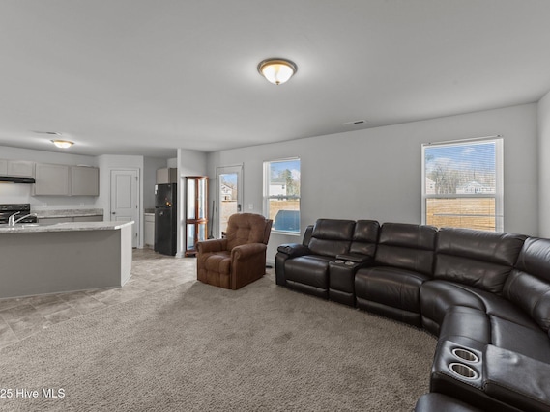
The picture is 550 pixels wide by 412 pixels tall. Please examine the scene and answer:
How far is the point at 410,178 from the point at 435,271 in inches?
58.7

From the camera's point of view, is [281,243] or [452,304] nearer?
[452,304]

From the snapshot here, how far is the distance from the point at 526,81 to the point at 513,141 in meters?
0.87

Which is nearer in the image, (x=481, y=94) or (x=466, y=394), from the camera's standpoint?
(x=466, y=394)

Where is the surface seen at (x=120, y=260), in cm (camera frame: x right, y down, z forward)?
(-230, 82, 396)

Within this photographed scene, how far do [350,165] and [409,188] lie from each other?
3.33ft

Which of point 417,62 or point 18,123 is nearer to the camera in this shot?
point 417,62

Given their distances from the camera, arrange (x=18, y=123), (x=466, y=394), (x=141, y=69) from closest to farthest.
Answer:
(x=466, y=394) < (x=141, y=69) < (x=18, y=123)

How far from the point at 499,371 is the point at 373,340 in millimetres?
1380

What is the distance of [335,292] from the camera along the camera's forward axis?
3.17 meters

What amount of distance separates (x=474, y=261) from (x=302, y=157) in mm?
3158

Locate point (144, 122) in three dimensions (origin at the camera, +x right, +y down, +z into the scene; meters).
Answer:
(-1.94, -1.26, 3.94)

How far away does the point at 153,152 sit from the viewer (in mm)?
6505

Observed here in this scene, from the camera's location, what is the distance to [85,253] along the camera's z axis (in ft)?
12.5

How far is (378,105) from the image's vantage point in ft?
10.2

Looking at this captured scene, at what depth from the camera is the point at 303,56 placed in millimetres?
2087

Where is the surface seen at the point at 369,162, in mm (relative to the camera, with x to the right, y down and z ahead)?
(1557, -710, 4123)

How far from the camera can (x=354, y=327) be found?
2590 mm

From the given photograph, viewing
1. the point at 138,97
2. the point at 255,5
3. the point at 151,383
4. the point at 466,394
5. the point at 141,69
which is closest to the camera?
the point at 466,394

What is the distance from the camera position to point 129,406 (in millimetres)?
1637

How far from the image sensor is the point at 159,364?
6.75 feet

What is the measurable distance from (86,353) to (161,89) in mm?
2553

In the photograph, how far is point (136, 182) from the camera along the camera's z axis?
6.97 m
